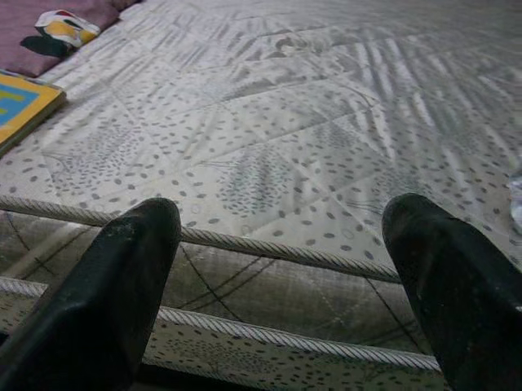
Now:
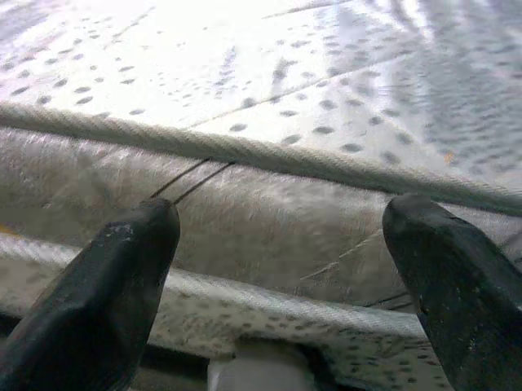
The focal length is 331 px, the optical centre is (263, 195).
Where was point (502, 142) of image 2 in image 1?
hidden
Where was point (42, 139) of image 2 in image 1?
hidden
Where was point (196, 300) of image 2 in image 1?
[247, 337]
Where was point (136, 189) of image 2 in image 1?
[222, 276]
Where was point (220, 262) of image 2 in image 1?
[266, 315]
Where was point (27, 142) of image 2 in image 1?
hidden
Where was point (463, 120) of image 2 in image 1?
hidden
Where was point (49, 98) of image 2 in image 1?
hidden
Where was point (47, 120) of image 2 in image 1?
hidden
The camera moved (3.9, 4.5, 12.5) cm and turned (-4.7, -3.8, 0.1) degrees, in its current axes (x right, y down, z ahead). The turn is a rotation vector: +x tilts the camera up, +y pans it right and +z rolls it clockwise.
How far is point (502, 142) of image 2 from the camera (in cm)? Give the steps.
In image 1: hidden, so can't triangulate
Estimated depth ≈ 14.1 cm
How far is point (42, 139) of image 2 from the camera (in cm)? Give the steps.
In image 1: hidden, so can't triangulate
Estimated depth ≈ 14.3 cm
